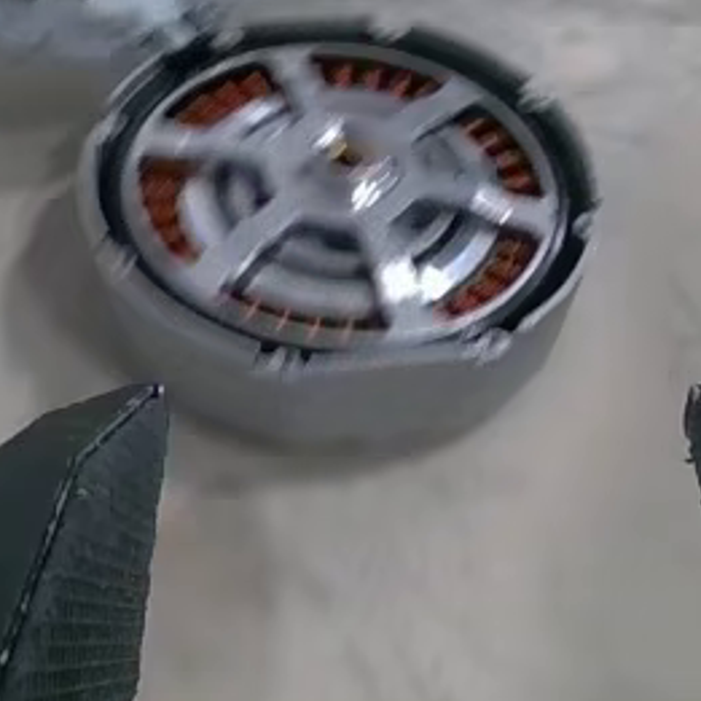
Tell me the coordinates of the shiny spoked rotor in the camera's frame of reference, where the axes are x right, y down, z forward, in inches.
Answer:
[0.1, -0.8, 7.2]
